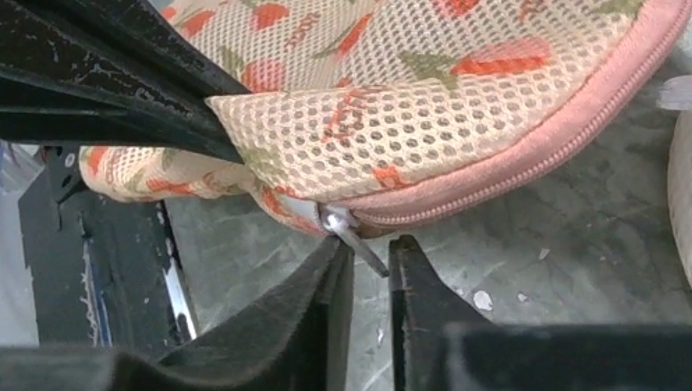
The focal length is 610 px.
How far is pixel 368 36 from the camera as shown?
181 mm

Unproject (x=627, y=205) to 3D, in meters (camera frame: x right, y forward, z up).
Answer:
(0.097, 0.201, -0.003)

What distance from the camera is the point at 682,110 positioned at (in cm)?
17.0

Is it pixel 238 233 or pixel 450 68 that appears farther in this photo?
pixel 238 233

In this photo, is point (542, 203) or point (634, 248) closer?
point (634, 248)

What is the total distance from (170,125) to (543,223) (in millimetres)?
135

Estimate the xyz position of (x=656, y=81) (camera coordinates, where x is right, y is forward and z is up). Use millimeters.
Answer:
(111, 206, 41)

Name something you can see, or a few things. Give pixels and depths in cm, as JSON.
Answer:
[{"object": "laundry bag", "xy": [449, 50], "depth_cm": 15.2}]

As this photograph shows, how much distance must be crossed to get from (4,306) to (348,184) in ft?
1.266

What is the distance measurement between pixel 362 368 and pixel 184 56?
0.490ft

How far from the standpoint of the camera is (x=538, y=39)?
13.1 centimetres

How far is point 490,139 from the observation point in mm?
115

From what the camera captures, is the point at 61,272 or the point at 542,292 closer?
the point at 542,292

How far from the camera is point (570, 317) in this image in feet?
0.665

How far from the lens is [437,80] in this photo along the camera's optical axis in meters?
0.131

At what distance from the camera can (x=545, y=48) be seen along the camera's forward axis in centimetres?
12.6

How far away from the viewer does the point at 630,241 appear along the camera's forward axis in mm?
197

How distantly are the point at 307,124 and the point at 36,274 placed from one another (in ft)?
1.127
